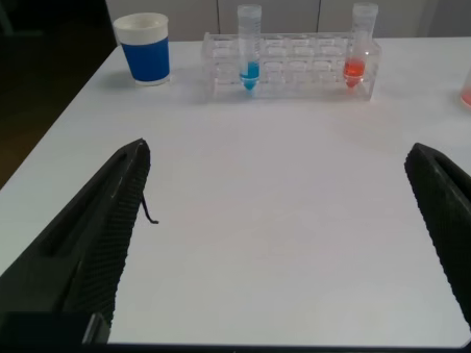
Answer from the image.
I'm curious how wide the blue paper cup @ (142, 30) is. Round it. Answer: Somewhere near 6 centimeters.
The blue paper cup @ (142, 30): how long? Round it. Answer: Roughly 11 centimeters.
